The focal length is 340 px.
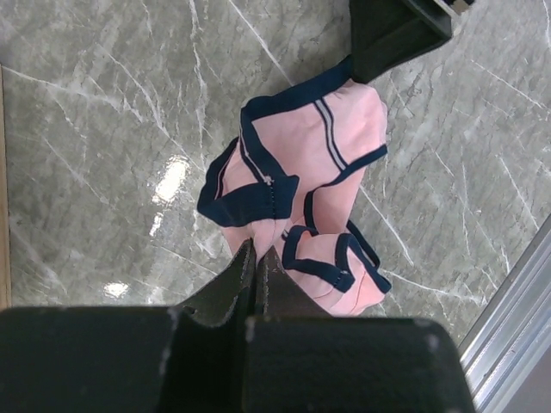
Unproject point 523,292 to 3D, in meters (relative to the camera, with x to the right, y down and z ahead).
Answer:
(0.268, 0.090, 0.357)

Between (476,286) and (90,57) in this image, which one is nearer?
(90,57)

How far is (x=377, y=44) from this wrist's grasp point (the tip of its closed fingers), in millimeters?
168

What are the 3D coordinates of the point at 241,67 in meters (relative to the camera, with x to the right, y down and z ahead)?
(-0.027, -0.115, 0.273)

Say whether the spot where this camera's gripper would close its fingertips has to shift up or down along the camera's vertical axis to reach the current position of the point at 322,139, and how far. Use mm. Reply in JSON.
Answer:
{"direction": "up", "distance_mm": 70}

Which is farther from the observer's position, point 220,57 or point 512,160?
point 512,160

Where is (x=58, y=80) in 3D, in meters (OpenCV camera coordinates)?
(-0.166, -0.099, 0.256)

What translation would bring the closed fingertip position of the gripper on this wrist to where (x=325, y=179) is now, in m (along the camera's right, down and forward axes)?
(0.046, -0.041, 0.115)

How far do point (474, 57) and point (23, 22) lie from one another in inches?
14.50

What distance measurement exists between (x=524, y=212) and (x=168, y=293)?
35.9cm

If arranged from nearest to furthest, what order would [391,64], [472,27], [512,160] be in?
[391,64]
[472,27]
[512,160]

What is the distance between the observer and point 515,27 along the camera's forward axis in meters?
0.30

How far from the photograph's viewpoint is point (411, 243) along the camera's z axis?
32.7cm

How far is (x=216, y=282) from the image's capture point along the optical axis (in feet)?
0.31

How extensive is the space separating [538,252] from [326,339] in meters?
0.42

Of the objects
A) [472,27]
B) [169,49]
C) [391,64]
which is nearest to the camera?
[391,64]

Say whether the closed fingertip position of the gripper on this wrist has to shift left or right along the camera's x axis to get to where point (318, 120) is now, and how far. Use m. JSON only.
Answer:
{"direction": "right", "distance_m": 0.039}

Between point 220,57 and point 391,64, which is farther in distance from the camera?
point 220,57

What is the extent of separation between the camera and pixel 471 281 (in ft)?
1.14

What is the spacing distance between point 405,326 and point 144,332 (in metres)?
0.03

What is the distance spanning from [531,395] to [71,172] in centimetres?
53.8

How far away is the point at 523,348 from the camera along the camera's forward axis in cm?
37.2

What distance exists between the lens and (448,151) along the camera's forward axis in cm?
31.3

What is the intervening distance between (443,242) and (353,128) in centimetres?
16.1

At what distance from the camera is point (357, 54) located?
0.778 ft

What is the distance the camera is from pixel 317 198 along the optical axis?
0.27 metres

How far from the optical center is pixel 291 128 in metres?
0.25
